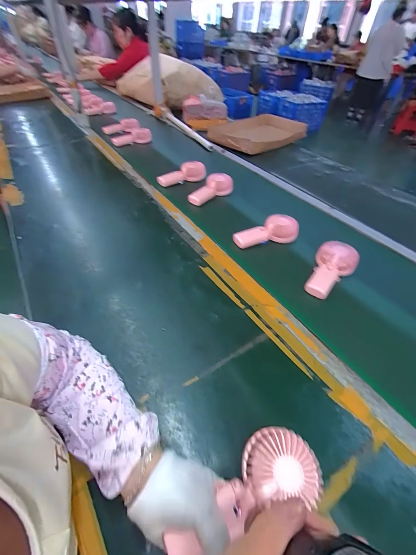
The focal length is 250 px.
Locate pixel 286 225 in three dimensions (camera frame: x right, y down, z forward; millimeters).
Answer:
(215, -143, 673)

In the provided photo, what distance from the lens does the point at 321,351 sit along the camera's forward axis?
1.491 ft

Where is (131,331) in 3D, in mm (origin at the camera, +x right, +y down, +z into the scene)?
(-143, 101, 462)

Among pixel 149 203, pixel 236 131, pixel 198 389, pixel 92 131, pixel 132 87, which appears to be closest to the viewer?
pixel 198 389

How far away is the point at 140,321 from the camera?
1.572 ft

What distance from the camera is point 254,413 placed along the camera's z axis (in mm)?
374

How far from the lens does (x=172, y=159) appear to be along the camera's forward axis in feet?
3.676

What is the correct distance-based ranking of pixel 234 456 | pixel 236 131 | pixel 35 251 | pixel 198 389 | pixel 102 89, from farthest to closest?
pixel 102 89, pixel 236 131, pixel 35 251, pixel 198 389, pixel 234 456

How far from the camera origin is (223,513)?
257mm

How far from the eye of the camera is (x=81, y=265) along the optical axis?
0.600m

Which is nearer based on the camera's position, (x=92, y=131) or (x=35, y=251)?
(x=35, y=251)

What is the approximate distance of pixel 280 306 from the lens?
522 millimetres

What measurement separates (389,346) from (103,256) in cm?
67.6

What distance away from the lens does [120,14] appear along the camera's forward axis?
169.1 centimetres

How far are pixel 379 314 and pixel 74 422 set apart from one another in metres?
0.594

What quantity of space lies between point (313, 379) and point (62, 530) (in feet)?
1.210

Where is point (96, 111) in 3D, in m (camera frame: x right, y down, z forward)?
(-0.639, -0.954, 1.415)

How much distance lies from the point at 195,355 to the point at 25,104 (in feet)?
5.954

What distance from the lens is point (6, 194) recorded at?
0.788 metres

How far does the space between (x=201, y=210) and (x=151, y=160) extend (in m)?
0.499

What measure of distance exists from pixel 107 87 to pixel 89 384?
2.197m

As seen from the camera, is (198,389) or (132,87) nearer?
(198,389)

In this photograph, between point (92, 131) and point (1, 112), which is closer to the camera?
point (92, 131)
